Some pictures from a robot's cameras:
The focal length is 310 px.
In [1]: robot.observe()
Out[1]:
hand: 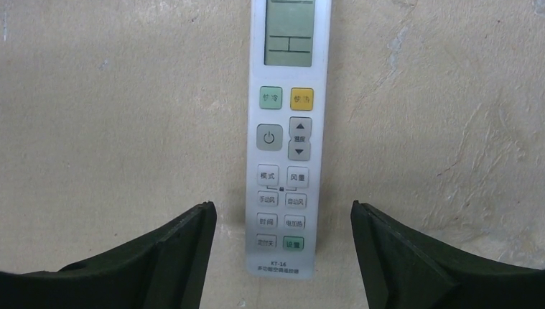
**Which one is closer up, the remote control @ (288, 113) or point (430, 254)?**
point (430, 254)

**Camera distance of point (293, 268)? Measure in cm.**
15.5 centimetres

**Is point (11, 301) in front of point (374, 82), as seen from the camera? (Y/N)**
Y

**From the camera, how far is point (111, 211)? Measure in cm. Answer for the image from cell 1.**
18.2 centimetres

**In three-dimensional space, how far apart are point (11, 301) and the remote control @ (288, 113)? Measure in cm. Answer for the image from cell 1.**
11.3 centimetres

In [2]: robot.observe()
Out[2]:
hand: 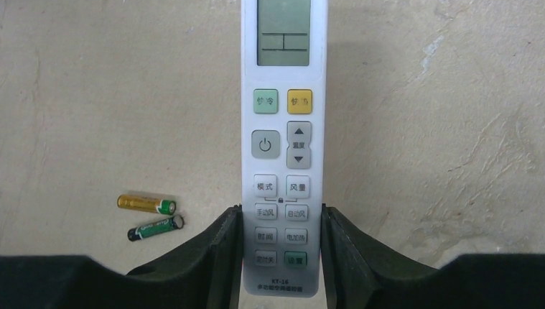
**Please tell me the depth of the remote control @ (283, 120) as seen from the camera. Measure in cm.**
12.9 centimetres

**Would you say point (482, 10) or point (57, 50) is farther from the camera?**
point (57, 50)

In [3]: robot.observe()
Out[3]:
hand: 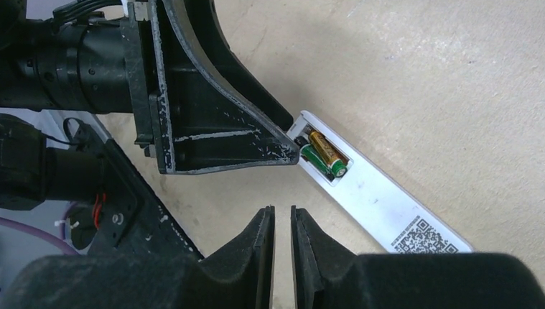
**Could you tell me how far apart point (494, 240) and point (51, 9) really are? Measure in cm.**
67.5 centimetres

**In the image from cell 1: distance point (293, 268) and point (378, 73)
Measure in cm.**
10.6 centimetres

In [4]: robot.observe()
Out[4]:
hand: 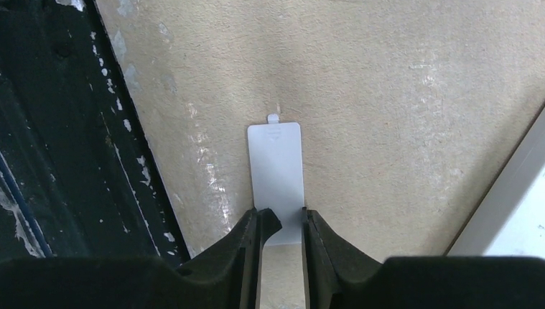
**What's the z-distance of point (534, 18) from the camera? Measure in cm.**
12.7 centimetres

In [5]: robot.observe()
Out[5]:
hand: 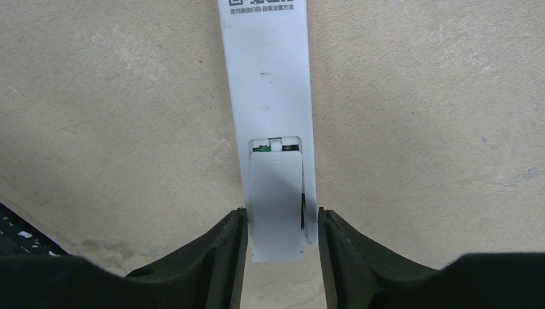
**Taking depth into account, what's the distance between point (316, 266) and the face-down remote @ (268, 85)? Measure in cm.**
11.7 centimetres

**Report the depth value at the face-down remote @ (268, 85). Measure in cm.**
13.2 centimetres

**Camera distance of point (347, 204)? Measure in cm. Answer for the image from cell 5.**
17.4 centimetres

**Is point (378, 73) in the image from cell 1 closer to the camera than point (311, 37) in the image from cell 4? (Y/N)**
N

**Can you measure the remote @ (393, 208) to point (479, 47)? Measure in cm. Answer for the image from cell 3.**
12.1 centimetres

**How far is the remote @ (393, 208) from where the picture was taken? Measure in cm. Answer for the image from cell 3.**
19.1 centimetres

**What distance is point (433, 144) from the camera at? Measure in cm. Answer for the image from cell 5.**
16.0 centimetres

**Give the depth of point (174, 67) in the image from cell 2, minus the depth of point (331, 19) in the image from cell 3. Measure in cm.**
-4.9 centimetres

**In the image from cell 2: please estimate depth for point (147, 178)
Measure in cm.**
23.1 centimetres

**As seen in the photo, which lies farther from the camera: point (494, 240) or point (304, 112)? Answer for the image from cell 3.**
point (304, 112)

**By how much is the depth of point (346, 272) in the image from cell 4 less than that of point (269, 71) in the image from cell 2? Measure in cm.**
8.7 centimetres

